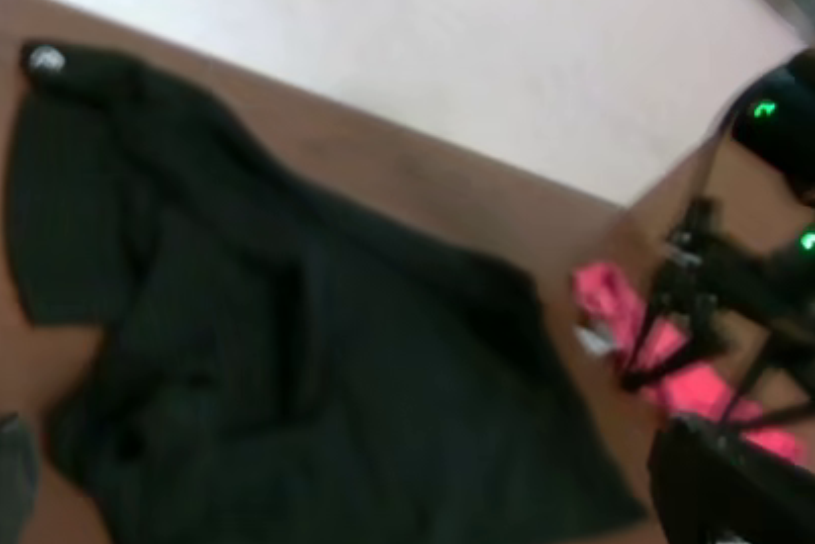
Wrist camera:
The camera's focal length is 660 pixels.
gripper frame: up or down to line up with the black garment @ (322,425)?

Down

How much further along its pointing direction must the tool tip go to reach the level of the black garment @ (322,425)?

Roughly 240 millimeters

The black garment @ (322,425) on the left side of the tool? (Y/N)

Y

